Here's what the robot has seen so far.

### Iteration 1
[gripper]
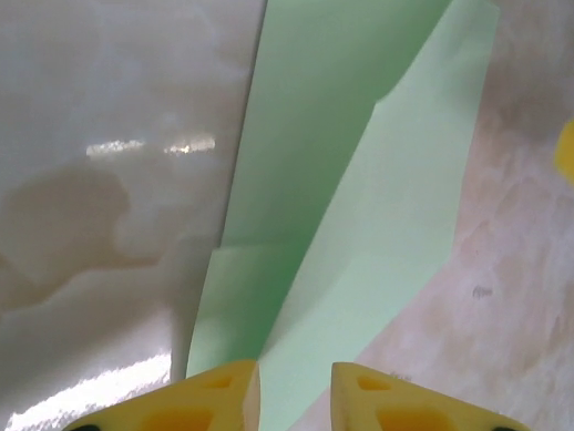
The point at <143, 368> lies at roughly 0.110 meters from the camera.
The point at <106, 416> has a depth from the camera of 0.067 meters.
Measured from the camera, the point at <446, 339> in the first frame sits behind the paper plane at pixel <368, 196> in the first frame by 0.032 meters.

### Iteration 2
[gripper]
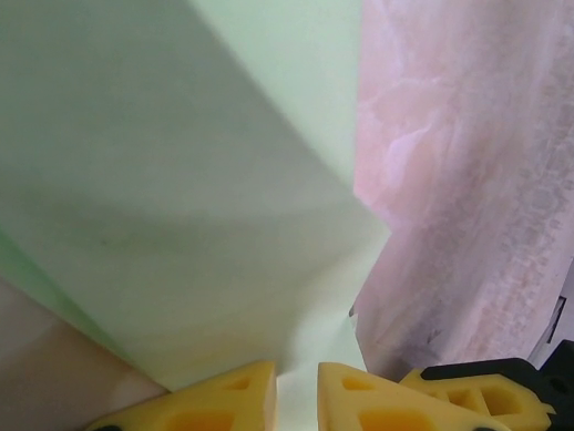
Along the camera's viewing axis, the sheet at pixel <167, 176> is 0.062 meters out.
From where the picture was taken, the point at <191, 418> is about 0.070 meters away.
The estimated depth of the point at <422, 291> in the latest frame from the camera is 0.156 meters.
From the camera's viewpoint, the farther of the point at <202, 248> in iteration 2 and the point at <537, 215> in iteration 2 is the point at <537, 215> in iteration 2.
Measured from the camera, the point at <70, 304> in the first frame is 0.100 meters away.
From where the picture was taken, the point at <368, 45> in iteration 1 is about 0.132 meters away.
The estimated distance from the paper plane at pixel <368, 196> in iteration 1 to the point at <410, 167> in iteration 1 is 0.020 meters.
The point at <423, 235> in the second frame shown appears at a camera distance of 0.140 meters.
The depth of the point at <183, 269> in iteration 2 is 0.069 meters.
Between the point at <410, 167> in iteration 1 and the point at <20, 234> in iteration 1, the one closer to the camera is the point at <20, 234> in iteration 1.
